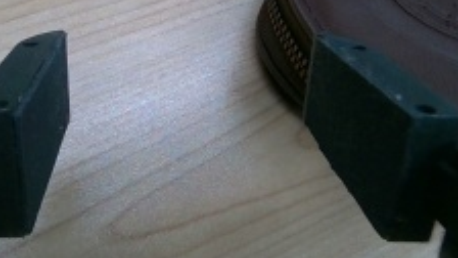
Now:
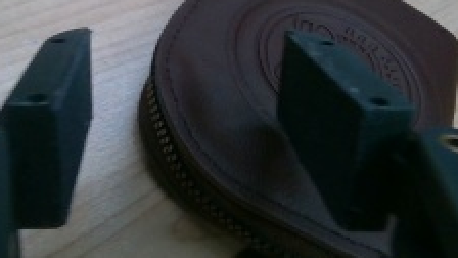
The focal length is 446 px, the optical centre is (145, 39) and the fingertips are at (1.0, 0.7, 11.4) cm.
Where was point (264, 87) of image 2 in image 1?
[392, 7]
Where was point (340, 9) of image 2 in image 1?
out of view
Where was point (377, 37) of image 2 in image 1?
out of view
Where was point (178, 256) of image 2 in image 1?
[303, 162]
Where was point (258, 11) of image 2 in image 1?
out of view
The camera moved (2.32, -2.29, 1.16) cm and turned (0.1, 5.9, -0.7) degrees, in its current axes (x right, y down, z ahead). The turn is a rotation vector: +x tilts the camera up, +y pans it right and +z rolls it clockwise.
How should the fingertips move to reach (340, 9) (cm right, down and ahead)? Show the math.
In image 1: out of view, so can't triangulate
Depth ~ 14.7 cm
Right of the camera = (x - centre x) * depth / focal length = (340 - 145) * 14.7 / 446 = 6.4 cm
Down from the camera = (y - centre y) * depth / focal length = (9 - 39) * 14.7 / 446 = -1.0 cm
Offset = (right, down, depth) - fingertips = (6.4, -1.0, 14.7) - (1.0, 0.7, 11.4) = (5.4, -1.7, 3.3) cm
Would closing now pinch that exact spot? no
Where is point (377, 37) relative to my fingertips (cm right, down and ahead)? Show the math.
In image 1: out of view, so can't triangulate
Depth ~ 14.1 cm
Right of the camera = (x - centre x) * depth / focal length = (377 - 145) * 14.1 / 446 = 7.3 cm
Down from the camera = (y - centre y) * depth / focal length = (37 - 39) * 14.1 / 446 = -0.1 cm
Offset = (right, down, depth) - fingertips = (7.3, -0.1, 14.1) - (1.0, 0.7, 11.4) = (6.3, -0.8, 2.7) cm
Would closing now pinch that exact spot? no
